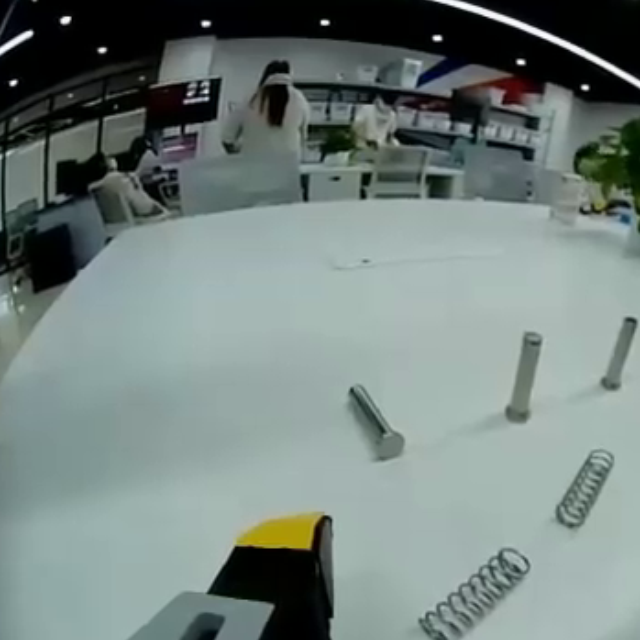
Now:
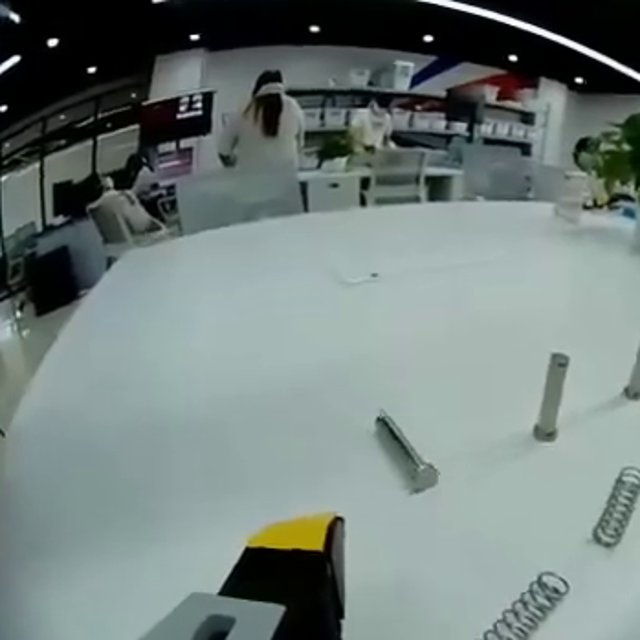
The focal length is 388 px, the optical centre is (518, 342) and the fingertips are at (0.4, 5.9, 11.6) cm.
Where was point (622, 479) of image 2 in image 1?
[590, 461]
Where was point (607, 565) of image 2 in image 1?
[570, 546]
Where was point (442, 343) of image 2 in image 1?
[426, 328]
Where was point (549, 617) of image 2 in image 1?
[507, 595]
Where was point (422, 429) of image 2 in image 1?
[396, 405]
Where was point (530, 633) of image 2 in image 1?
[487, 610]
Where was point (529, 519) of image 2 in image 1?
[493, 495]
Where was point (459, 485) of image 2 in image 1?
[428, 458]
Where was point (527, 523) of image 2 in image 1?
[491, 499]
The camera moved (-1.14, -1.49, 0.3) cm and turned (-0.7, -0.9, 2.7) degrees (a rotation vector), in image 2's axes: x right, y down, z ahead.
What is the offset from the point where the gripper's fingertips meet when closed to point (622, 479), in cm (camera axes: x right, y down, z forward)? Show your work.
Match in image 1: (590, 461)
Lens distortion: too large to triangulate
Depth by eye ≈ 20.9 cm
Right of the camera ≈ 6.0 cm
Down from the camera ≈ 7.9 cm
Offset = (right, down, depth) - fingertips = (6.0, 7.9, 20.9) - (0.4, 5.9, 11.6) = (5.6, 2.0, 9.3) cm
If I closed now, would that point be between the fingertips? no
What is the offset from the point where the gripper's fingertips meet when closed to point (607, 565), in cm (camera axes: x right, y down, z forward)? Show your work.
Match in image 1: (570, 546)
Lens distortion: too large to triangulate
Depth by eye ≈ 16.5 cm
Right of the camera ≈ 4.4 cm
Down from the camera ≈ 11.0 cm
Offset = (right, down, depth) - fingertips = (4.4, 11.0, 16.5) - (0.4, 5.9, 11.6) = (4.0, 5.1, 4.9) cm
If I closed now, would that point be between the fingertips? no
